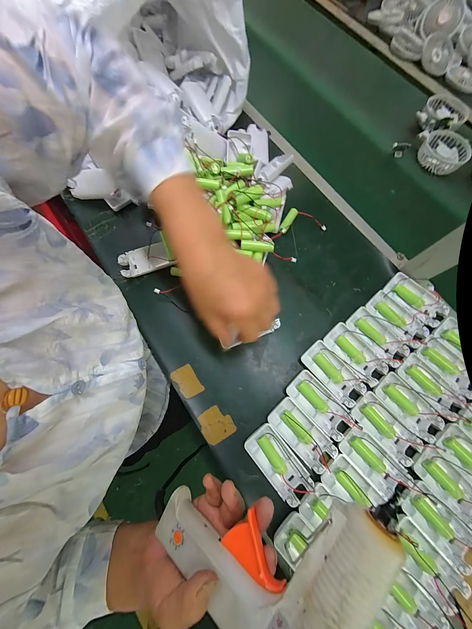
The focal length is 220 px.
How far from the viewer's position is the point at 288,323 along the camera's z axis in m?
0.350

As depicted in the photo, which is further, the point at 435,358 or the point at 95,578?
the point at 435,358

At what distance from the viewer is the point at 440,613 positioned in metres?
0.244

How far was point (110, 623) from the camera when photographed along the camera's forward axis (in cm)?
85.5

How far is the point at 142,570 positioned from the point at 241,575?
4.36 inches

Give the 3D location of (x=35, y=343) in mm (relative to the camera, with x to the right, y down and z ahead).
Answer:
(-164, 24, 181)

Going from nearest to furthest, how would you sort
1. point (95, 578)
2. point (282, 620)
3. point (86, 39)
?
point (282, 620) → point (86, 39) → point (95, 578)

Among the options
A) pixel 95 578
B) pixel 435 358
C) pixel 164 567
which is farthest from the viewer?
pixel 435 358

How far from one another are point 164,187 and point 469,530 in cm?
51.6

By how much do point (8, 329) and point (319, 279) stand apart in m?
0.380

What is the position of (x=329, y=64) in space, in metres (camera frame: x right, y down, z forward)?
(0.227, -0.610, 0.539)

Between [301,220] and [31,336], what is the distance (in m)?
0.406

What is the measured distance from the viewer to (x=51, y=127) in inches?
6.95

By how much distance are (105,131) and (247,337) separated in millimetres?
234

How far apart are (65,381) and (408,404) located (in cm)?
41.2

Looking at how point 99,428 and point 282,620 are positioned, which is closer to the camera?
point 282,620

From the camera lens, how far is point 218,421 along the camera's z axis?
310 mm

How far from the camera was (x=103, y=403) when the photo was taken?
0.222 meters

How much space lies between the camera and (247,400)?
12.52 inches

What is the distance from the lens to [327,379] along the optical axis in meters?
0.325

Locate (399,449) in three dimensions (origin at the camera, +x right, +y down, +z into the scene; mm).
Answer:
(218, 180, 295)

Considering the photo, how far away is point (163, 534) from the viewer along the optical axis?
219 mm

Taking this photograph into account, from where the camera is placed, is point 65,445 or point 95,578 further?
point 95,578
